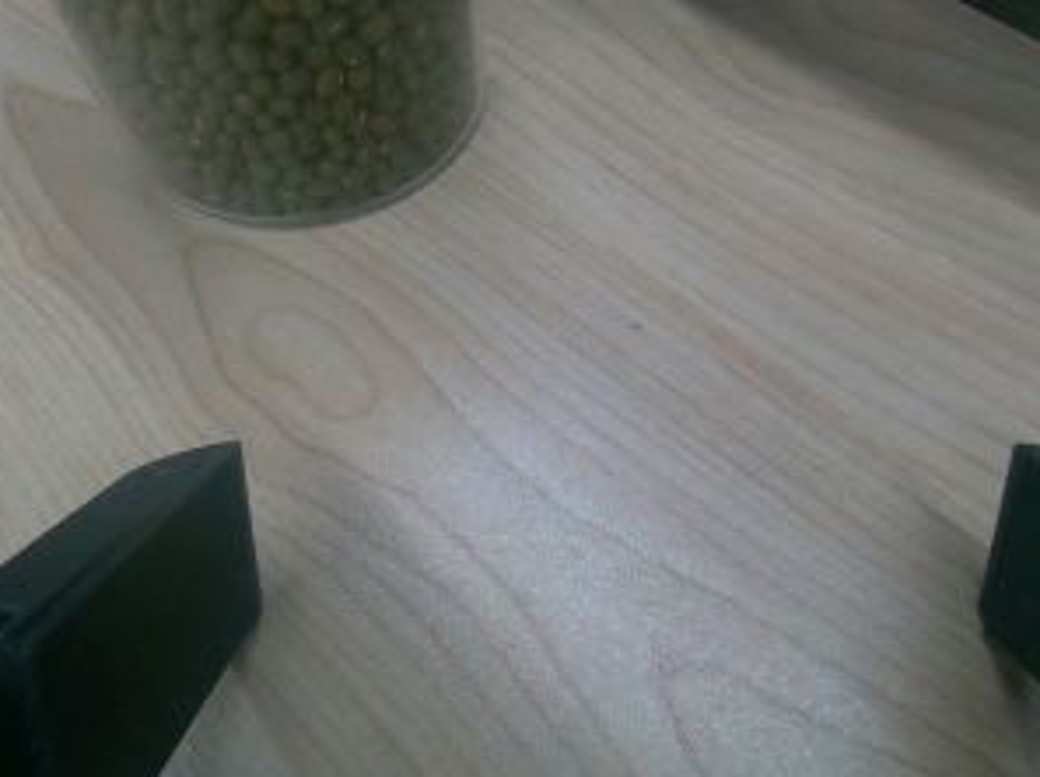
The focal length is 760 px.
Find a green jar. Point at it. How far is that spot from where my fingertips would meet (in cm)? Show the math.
Where the fingertips would meet: at (609, 464), depth ~ 11.2 cm
Green jar: at (295, 103), depth ~ 10.2 cm
Forward = object depth - fingertip depth = 10.2 - 11.2 = -1.0 cm
Right of the fingertips ~ -4.3 cm
Down from the fingertips ~ -4.9 cm
Distance = sqrt(forward**2 + right**2 + down**2) = sqrt((-1.0)**2 + (-4.3)**2 + (-4.9)**2) = 6.6 cm
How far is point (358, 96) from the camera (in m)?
0.104
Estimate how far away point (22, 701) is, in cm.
5.1
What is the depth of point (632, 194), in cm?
12.1
